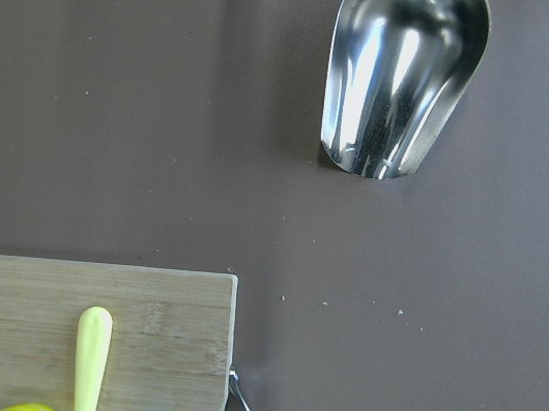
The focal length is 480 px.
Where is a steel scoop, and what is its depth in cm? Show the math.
Position in the image: (402, 67)
Edge pixels: (334, 33), (480, 59)
Size in the image = √((480 - 334)² + (59 - 33)²) = 148 px
Physical size ≈ 9.7 cm
Depth = focal length × physical size / size in the image = 480 × 9.7 / 148 = 31.5 cm
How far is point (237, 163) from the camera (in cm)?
34.8
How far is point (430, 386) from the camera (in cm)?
32.3
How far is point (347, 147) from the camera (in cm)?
32.9
